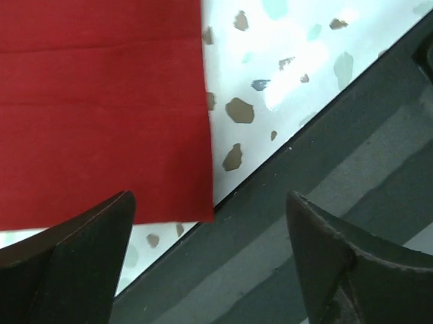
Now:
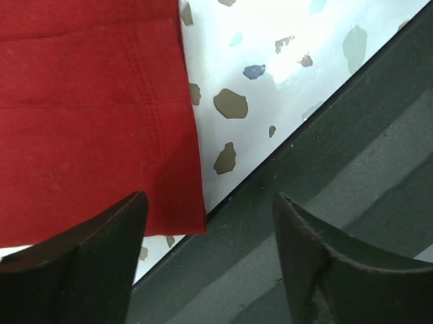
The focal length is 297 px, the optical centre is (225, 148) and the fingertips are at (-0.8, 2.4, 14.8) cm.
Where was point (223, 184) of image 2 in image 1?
[229, 180]
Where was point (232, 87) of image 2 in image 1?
[241, 97]
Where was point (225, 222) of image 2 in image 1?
[230, 214]
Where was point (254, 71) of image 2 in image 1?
[260, 84]
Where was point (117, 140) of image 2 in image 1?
[142, 137]
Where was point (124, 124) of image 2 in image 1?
[149, 123]
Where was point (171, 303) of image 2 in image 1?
[176, 289]
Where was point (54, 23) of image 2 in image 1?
[101, 38]
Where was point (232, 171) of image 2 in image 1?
[238, 168]
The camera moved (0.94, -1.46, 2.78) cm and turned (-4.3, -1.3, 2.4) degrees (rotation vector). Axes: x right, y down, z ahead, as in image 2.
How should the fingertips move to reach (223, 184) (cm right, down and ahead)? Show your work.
In image 1: (229, 180)
Lens distortion: small
Corrected for the turn = (229, 180) rotated by (4.3, 1.3, -2.4) degrees = (237, 157)
Parallax in y = 157 − 184 = -27 px
Pixels from centre = 157 − 148 = 9 px
Depth = (focal length × move down − pixels from centre × move ahead) / parallax = (297 × (-1.46) − 9 × 2.78) / (-27) = (-433.62 − 25.02) / (-27) = -458.64 / (-27) = 17.0 cm
Right of the camera = (x − centre x) × depth / focal length = (223 − 225) × 17.0 / 297 = -0.1 cm
Down from the camera = (y − centre y) × depth / focal length = (184 − 148) × 17.0 / 297 = 2.1 cm
From the fingertips = (right, down, depth) − fingertips = (-0.1, 2.1, 17.0) − (-0.8, 2.4, 14.8) = (0.7, -0.3, 2.2) cm
Between the fingers? no
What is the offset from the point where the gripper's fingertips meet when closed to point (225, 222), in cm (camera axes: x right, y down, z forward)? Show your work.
In image 1: (230, 214)
Lens distortion: small
Corrected for the turn = (230, 214) rotated by (4.3, 1.3, -2.4) degrees = (239, 191)
Parallax in y = 191 − 222 = -31 px
Pixels from centre = 191 − 148 = 43 px
Depth = (focal length × move down − pixels from centre × move ahead) / parallax = (297 × (-1.46) − 43 × 2.78) / (-31) = (-433.62 − 119.54) / (-31) = -553.16 / (-31) = 17.8 cm
Right of the camera = (x − centre x) × depth / focal length = (225 − 225) × 17.8 / 297 = 0.0 cm
Down from the camera = (y − centre y) × depth / focal length = (222 − 148) × 17.8 / 297 = 4.4 cm
From the fingertips = (right, down, depth) − fingertips = (0.0, 4.4, 17.8) − (-0.8, 2.4, 14.8) = (0.8, 2.0, 3.0) cm
Between the fingers? no
